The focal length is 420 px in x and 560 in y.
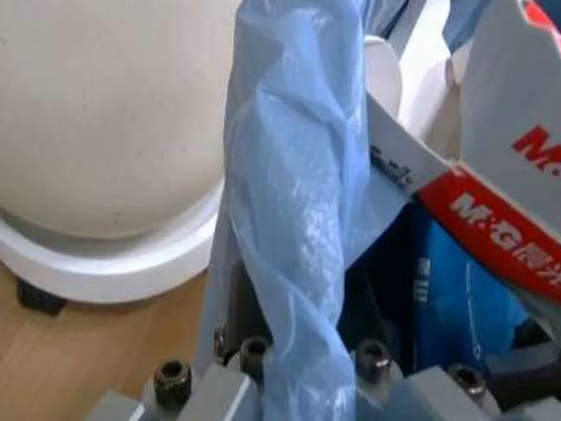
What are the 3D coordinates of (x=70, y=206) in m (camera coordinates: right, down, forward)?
(-0.200, -0.003, 0.386)

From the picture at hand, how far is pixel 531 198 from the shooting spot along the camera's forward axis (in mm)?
116

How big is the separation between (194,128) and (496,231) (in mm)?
302

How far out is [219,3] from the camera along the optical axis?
0.330 m

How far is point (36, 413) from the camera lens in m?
0.464

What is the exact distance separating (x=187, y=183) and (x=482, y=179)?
340 millimetres

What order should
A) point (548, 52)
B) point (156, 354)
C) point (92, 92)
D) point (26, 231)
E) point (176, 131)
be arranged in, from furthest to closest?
1. point (156, 354)
2. point (26, 231)
3. point (176, 131)
4. point (92, 92)
5. point (548, 52)

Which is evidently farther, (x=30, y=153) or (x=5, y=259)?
(x=5, y=259)

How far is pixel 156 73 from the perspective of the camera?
328 millimetres

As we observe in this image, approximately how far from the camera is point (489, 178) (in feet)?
0.393

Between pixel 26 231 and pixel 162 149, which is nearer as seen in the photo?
pixel 162 149

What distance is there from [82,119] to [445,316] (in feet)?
0.936

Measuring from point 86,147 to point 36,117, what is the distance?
4.0 cm

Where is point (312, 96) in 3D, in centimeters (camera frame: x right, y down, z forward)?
(0.7, -2.0, 10.1)

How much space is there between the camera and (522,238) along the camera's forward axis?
0.125m

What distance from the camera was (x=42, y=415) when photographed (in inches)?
18.25

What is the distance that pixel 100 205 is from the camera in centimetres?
38.9
